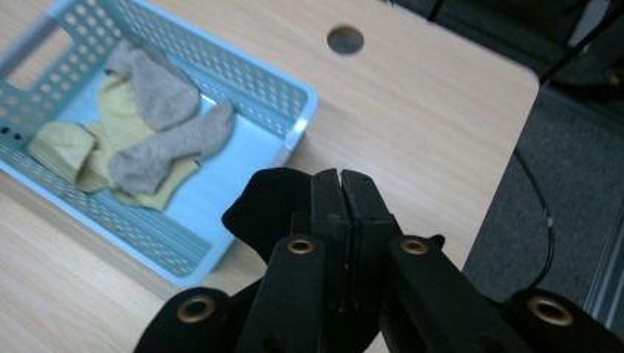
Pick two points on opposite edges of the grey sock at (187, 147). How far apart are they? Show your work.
Physical size ≈ 13.8 cm
Edge pixels: (116, 182), (233, 125)
Size in pixels = sqrt((233 - 116)^2 + (182 - 125)^2) = 130 px
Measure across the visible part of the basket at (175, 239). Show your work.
Physical size ≈ 21.2 cm
Edge pixels: (72, 215), (196, 29)
Size in pixels = sqrt((196 - 72)^2 + (215 - 29)^2) = 224 px
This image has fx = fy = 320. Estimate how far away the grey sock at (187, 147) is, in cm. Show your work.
Depth = focal length * physical size / size in pixels = 320 * 13.8 / 130 = 34.0 cm
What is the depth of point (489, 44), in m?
1.18
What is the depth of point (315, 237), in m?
0.07
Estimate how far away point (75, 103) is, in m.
0.39
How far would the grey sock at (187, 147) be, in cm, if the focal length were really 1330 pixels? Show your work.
Depth = focal length * physical size / size in pixels = 1330 * 13.8 / 130 = 141.2 cm
